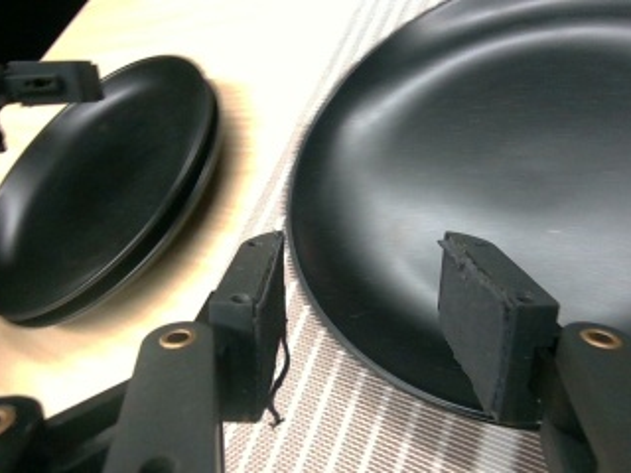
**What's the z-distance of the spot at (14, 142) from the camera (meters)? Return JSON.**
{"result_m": 0.488}

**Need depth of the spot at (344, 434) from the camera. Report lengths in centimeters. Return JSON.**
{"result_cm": 16.9}

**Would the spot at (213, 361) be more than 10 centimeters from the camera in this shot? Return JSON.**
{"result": false}

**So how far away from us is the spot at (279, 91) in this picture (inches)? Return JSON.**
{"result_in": 11.9}

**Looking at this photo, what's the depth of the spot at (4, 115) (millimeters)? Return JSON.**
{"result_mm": 552}

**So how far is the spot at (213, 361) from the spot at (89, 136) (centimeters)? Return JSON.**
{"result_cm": 35.6}

